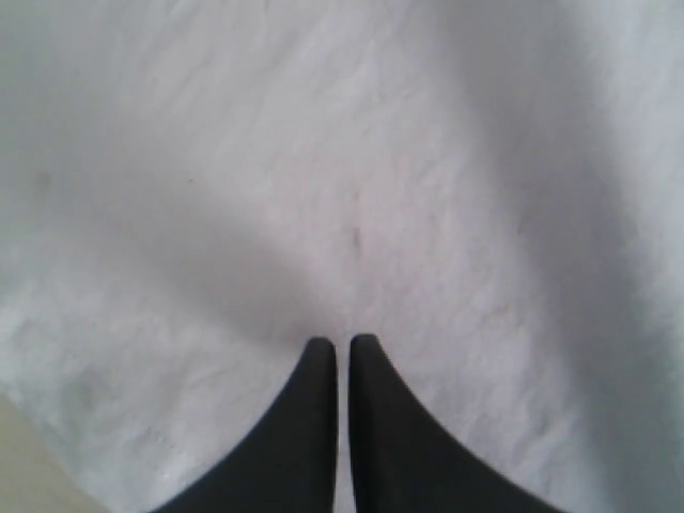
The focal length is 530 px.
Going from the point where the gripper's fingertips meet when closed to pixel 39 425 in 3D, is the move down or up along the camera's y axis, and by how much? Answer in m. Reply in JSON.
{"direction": "down", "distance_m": 0.022}

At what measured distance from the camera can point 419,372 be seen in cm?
13.1

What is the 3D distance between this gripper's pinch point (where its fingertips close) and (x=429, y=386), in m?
0.024

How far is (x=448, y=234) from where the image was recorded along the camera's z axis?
0.420ft

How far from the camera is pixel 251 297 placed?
0.139 metres

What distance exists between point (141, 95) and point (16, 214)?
0.169ft

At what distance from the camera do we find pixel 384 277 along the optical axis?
131mm

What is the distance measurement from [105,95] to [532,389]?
0.438 feet

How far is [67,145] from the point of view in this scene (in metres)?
0.147

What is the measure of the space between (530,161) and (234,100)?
0.075m

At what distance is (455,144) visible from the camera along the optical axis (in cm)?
12.6

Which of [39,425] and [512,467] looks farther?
[39,425]

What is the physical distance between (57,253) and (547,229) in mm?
131

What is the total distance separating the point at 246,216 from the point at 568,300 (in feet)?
0.267

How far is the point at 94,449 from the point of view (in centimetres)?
15.2

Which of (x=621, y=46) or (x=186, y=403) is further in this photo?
(x=186, y=403)

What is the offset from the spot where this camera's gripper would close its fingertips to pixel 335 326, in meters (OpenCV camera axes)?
(-0.003, -0.010, 0.015)

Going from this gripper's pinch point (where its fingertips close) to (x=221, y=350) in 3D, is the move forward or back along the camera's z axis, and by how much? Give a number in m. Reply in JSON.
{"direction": "forward", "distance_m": 0.022}

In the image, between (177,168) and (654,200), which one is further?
(177,168)

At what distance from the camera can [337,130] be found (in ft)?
0.432

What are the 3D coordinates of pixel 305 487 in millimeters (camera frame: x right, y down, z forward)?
(-4, 31, 64)

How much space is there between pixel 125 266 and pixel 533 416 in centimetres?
11.2

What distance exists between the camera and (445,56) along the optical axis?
4.96 inches

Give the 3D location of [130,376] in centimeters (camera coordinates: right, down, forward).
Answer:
(-5.8, 4.0, 14.8)

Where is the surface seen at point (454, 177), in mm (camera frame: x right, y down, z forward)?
(28, -14, 127)
